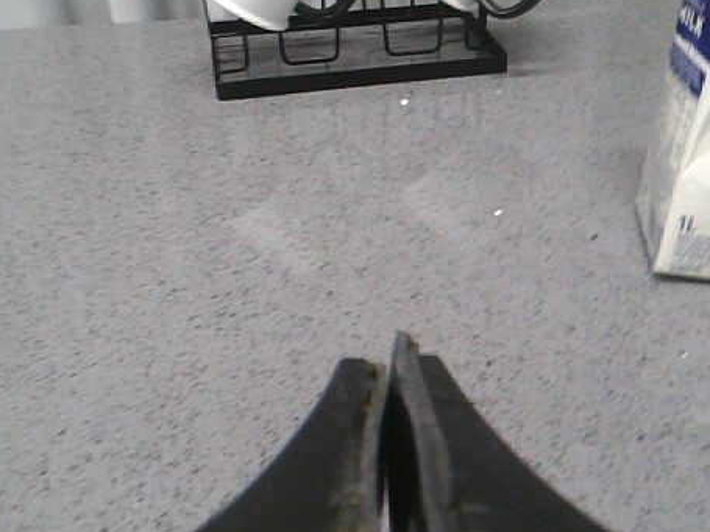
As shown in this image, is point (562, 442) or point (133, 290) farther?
point (133, 290)

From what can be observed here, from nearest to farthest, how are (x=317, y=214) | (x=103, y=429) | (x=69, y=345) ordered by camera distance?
(x=103, y=429) < (x=69, y=345) < (x=317, y=214)

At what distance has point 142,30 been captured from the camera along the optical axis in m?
0.68

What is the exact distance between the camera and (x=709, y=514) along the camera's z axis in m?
0.27

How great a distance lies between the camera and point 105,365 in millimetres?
349

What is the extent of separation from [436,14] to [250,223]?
1.067 feet

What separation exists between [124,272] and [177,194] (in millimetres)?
76

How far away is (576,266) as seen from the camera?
39.0cm

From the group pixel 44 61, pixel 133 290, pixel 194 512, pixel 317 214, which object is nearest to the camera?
pixel 194 512

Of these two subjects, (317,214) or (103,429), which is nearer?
(103,429)

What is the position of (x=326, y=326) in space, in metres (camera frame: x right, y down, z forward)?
(-0.013, 0.028, 0.362)

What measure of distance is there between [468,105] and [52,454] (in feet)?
1.18

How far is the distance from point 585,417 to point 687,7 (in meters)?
0.19

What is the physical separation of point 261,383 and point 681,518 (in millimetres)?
172

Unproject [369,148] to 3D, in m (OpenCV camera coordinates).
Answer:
(0.009, -0.077, 0.498)

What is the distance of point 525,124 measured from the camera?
51.7 centimetres

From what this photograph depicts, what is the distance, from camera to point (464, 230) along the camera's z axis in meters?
0.42

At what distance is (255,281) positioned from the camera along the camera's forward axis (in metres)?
0.39

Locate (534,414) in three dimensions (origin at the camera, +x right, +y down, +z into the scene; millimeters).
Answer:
(73, 61, 314)

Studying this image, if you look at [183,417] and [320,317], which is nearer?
[183,417]

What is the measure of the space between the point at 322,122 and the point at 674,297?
0.878ft

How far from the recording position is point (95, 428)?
0.32 meters

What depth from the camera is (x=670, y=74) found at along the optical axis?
352 mm
